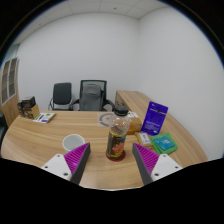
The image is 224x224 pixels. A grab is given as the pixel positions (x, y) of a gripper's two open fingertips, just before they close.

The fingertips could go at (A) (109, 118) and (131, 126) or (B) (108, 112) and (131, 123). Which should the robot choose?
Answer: B

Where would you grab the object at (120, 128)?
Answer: [[108, 116], [131, 119]]

